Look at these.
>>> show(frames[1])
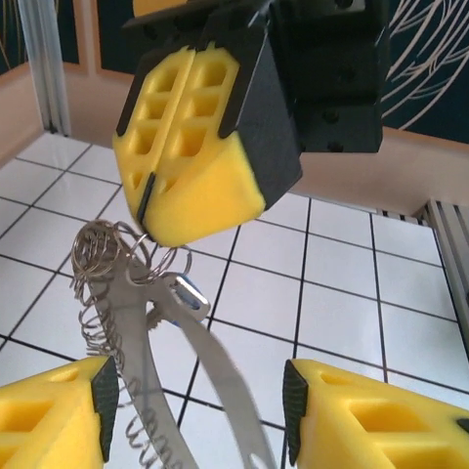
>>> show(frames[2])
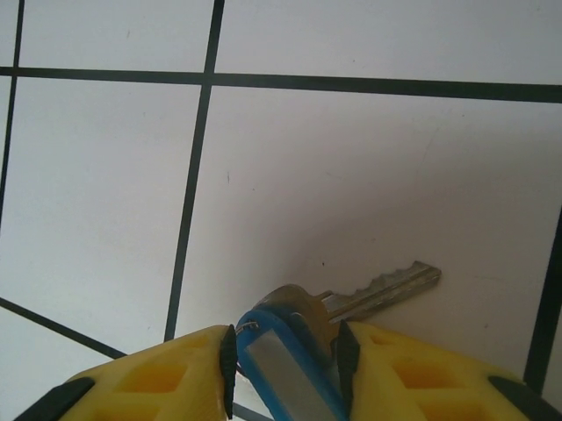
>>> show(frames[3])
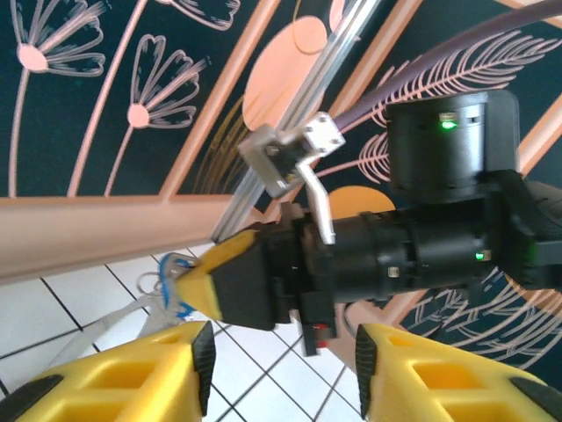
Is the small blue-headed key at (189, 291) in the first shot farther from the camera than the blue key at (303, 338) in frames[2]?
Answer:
Yes.
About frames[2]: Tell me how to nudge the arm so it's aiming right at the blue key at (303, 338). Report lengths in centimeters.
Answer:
0.4 centimetres right / 0.5 centimetres up.
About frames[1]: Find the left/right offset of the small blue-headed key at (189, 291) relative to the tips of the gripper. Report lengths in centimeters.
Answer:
0.4 centimetres left.
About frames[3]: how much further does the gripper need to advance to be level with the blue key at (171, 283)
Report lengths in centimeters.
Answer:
Approximately 12.0 centimetres.
